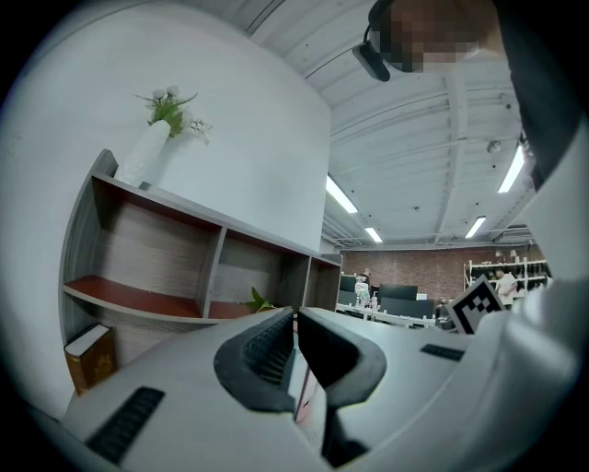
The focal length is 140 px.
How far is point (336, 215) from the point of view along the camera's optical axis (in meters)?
3.53

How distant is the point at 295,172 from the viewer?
2.218 feet

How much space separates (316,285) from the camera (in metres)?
0.72

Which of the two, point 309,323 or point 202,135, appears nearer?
point 309,323

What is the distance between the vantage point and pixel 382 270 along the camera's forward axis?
4222mm

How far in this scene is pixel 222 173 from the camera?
1.379ft

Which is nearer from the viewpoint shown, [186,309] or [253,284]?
[186,309]

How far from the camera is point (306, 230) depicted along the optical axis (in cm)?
70.5

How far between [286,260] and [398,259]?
5.00 m

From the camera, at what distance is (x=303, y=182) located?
2.332 ft

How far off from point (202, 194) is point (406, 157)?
93.99 inches

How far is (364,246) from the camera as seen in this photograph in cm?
479.9

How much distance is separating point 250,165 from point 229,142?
0.12 metres

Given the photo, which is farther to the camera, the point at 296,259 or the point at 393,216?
the point at 393,216

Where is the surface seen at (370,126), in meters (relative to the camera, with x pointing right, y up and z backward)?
(0.929, 1.330, -1.260)

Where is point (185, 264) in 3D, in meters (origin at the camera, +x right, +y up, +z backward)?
(-0.299, -0.073, -0.328)

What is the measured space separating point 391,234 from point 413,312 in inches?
119.84
